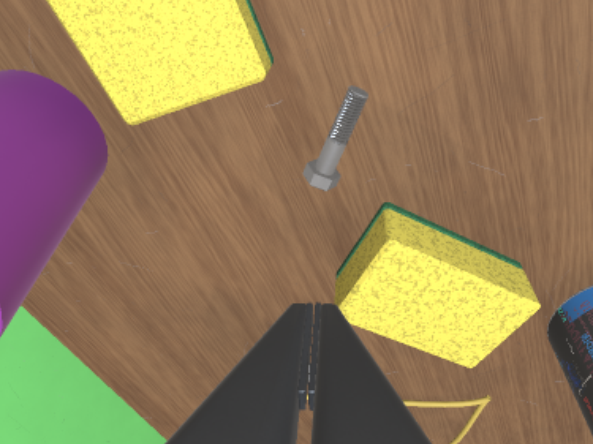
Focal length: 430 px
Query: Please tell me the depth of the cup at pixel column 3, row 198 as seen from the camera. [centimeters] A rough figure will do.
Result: 15 centimeters
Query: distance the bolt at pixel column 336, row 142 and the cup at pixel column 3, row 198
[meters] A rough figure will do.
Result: 0.13 meters
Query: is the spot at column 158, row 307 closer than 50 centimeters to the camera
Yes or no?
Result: Yes
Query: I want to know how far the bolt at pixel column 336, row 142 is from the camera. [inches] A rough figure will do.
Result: 8 inches
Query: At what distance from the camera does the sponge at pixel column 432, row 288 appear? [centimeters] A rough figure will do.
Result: 21 centimeters
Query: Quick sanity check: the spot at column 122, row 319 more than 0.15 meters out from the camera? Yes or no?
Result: Yes
